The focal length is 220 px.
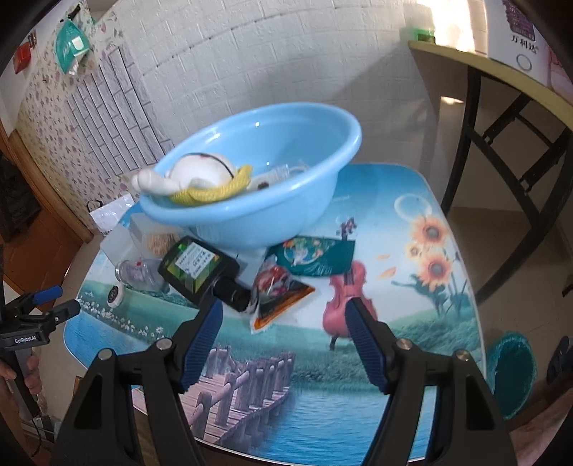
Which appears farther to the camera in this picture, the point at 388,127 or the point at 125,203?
the point at 125,203

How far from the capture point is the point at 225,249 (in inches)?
9.11

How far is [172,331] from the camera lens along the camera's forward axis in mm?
193

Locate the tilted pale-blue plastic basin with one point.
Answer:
(273, 179)

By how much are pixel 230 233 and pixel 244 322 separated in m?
0.081

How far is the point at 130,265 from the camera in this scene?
0.218 m

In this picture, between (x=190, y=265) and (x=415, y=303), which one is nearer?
(x=415, y=303)

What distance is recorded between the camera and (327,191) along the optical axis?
0.208 meters

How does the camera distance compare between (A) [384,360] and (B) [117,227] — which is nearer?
(A) [384,360]

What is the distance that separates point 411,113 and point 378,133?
0.141m

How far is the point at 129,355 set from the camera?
2.52 inches

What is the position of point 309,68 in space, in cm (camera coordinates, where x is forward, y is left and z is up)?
(49.1, -7.3, 49.9)

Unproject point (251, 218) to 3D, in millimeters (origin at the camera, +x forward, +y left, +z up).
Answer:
(176, 26, 18)

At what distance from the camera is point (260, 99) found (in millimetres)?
597

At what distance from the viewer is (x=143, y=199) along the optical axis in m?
0.184

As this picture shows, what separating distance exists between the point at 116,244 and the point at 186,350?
31.0cm

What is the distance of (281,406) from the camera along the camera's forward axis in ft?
0.434
